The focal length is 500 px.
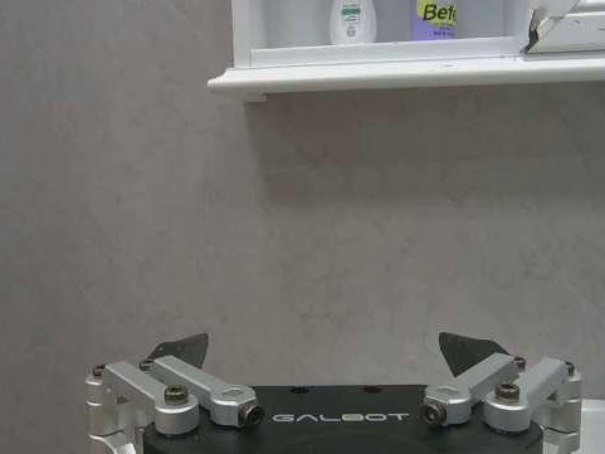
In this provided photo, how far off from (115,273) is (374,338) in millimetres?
354

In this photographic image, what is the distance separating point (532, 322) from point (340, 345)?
0.772 ft

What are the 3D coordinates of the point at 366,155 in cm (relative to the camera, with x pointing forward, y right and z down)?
(59.0, 7.6, -8.5)

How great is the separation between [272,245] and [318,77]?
238 millimetres

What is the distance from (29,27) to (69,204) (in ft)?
0.756

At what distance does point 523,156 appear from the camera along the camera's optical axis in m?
0.564

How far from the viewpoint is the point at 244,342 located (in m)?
0.653

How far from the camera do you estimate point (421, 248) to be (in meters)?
0.598

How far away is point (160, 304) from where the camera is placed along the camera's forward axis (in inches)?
26.01

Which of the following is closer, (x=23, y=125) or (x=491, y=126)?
(x=491, y=126)

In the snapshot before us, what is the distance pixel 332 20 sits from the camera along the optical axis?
1.703 feet

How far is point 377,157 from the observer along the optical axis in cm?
58.8

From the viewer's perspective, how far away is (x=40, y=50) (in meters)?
0.626

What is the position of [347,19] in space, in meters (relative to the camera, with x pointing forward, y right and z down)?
(0.508, 0.047, -0.214)

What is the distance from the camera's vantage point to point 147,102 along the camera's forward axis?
0.618 meters

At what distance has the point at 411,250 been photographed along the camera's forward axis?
0.601 metres

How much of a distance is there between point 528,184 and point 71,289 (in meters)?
0.604

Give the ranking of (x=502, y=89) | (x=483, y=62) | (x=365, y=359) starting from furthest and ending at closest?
(x=365, y=359), (x=502, y=89), (x=483, y=62)

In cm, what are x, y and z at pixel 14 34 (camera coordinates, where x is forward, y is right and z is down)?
(62.7, -37.0, -24.7)

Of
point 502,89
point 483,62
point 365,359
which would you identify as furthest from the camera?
point 365,359

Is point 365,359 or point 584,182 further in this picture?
point 365,359

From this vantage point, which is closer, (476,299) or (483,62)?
(483,62)
